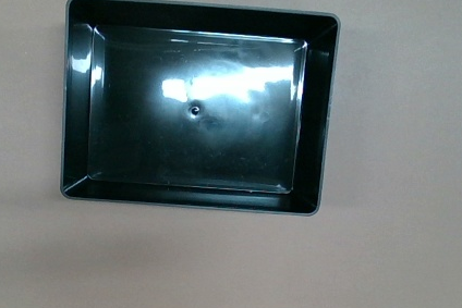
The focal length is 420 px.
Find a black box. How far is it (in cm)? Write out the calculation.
Pixel: (78, 102)
Opposite edges: (64, 96), (329, 115)
Apparent span = √((329 − 64)² + (115 − 96)²) = 266 px
Actual span ≈ 33.1 cm
Distance from the camera = focal length × actual span / apparent span = 420 × 33.1 / 266 = 52.3 cm
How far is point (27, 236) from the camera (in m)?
0.629
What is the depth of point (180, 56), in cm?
57.9
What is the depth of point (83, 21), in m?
0.548
